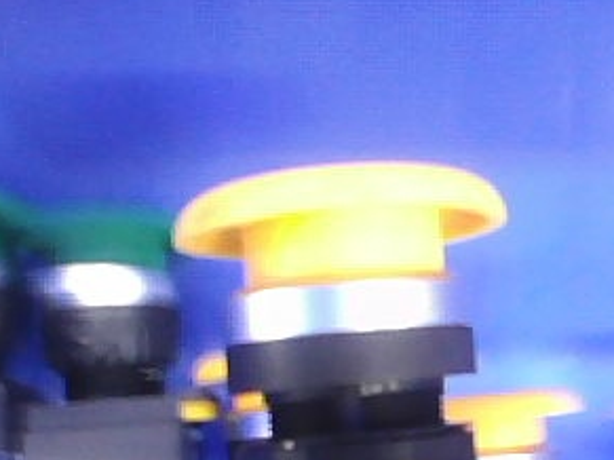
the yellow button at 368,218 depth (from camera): 11.6 cm
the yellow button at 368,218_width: 1.2 cm
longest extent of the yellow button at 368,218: 4.0 cm
